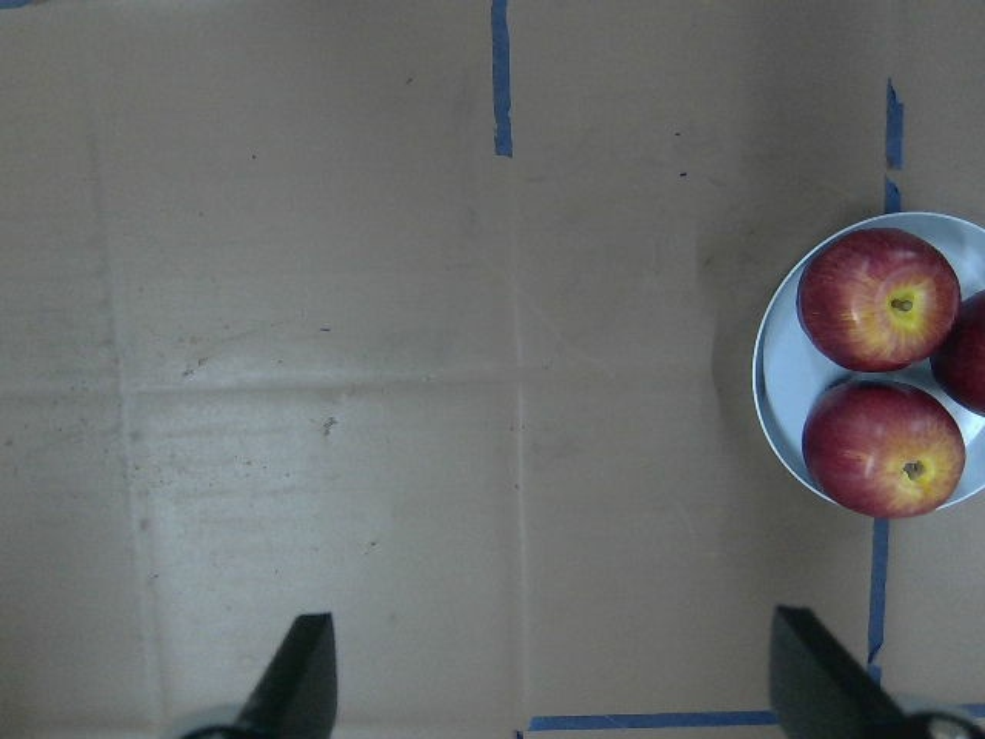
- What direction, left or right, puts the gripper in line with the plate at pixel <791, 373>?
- Right
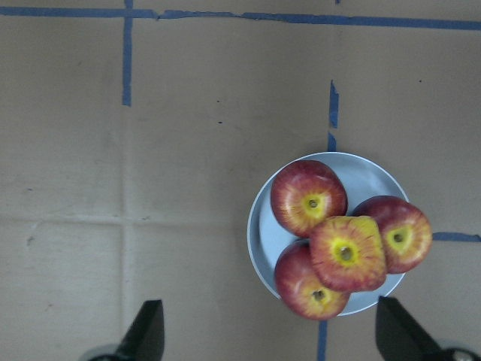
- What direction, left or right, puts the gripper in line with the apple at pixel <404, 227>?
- Right
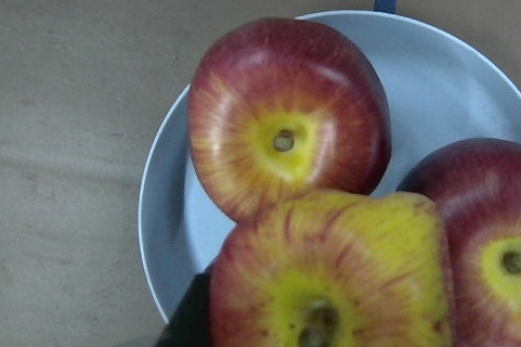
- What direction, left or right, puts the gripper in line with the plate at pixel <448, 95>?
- Right
